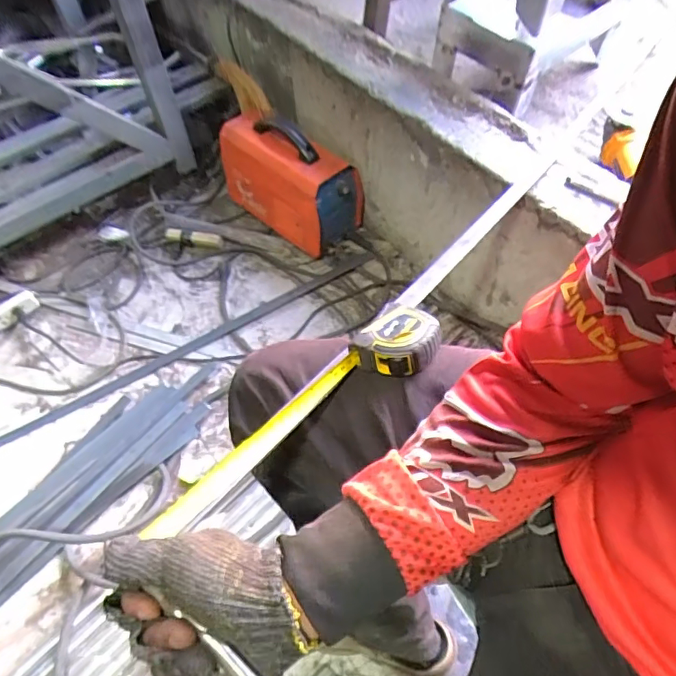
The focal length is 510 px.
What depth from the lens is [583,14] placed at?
95.9 centimetres

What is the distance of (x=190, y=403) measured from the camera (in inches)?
39.09

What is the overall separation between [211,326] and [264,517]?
17.30 inches

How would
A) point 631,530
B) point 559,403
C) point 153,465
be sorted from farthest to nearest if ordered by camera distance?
1. point 153,465
2. point 559,403
3. point 631,530

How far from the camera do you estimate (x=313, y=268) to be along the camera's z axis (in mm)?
1170

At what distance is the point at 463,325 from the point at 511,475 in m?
0.772

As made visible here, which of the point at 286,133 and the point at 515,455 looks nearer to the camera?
the point at 515,455

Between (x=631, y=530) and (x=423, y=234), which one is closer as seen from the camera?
(x=631, y=530)

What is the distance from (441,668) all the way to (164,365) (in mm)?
733

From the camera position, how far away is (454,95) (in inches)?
37.88

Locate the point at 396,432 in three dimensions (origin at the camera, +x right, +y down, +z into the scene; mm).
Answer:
(52, 83, 447)

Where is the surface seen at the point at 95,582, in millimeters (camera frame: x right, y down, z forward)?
(-384, 388, 804)

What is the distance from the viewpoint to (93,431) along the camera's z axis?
969mm

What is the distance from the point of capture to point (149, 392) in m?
1.017

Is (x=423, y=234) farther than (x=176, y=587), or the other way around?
(x=423, y=234)

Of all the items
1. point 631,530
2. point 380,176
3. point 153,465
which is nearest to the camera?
point 631,530

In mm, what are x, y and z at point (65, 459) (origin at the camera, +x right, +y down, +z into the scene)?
(-503, 223, 936)

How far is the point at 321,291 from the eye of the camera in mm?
1136

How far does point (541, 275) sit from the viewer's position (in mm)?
837

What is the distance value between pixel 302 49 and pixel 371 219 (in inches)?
15.45

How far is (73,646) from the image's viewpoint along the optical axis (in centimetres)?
77.0

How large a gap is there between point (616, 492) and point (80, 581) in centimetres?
84.5

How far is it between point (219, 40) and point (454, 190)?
2.442 ft
